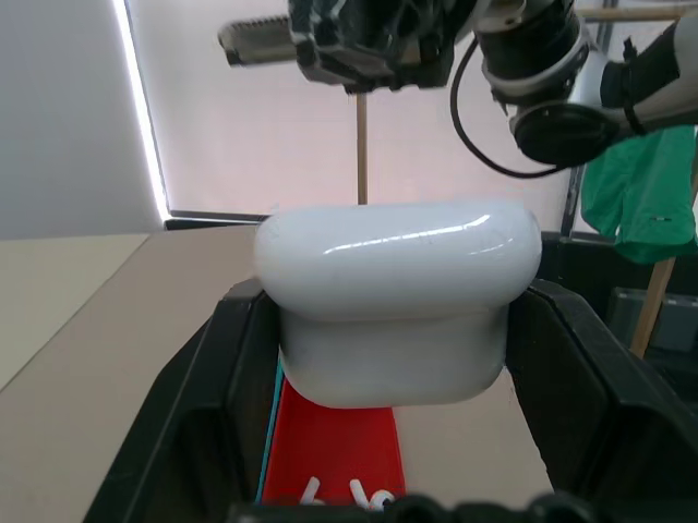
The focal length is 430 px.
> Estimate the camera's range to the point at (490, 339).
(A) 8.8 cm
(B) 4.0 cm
A
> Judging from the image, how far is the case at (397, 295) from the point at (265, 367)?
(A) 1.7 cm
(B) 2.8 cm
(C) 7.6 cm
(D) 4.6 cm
B
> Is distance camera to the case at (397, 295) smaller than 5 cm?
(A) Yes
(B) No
B
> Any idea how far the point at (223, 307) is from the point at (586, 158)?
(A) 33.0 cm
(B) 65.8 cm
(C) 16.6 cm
A
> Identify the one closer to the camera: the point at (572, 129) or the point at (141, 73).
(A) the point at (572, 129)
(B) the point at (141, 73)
A
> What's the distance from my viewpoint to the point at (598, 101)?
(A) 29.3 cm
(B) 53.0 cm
A
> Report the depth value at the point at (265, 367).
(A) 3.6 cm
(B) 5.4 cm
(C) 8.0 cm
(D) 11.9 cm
C
